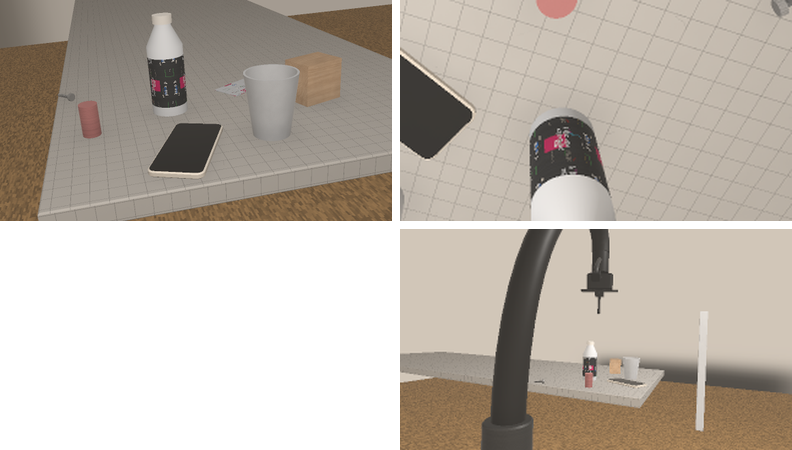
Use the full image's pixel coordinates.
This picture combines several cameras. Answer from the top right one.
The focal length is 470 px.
Seen from the camera, the bolt near (785, 4) lies at a depth of 37.3 cm.
Point (469, 73) appears at a camera distance of 37.7 cm.
In camera coordinates, the bottle near (570, 200) has a depth of 30.7 cm.
The actual distance between the bottle near (570, 200) and the bolt near (785, 4) is close to 21.5 cm.
The z-distance from the camera to point (512, 48) is 37.2 cm.
